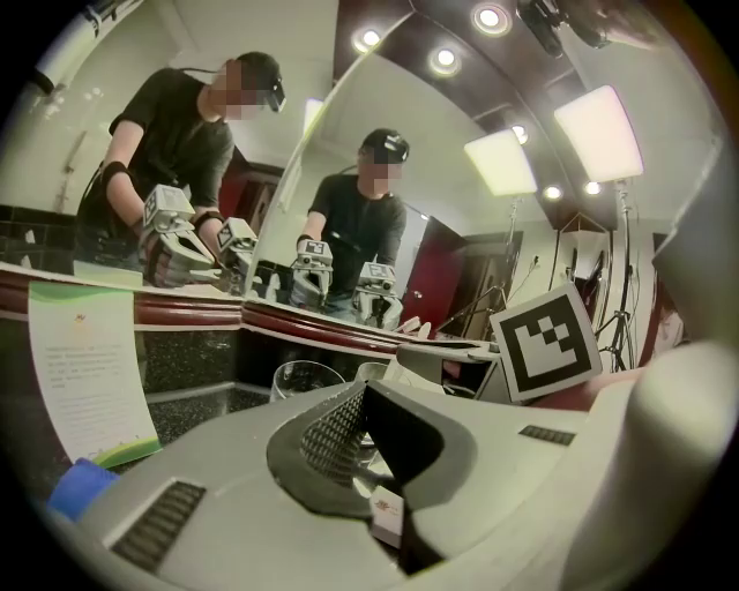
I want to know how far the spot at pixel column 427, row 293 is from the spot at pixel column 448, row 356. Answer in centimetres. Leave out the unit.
185.0
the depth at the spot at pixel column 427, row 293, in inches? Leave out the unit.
74.4
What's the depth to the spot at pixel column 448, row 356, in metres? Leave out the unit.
0.151
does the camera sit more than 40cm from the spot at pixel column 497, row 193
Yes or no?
Yes.
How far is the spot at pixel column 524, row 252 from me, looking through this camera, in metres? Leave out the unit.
1.278
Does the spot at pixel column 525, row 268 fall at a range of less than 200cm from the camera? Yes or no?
Yes.
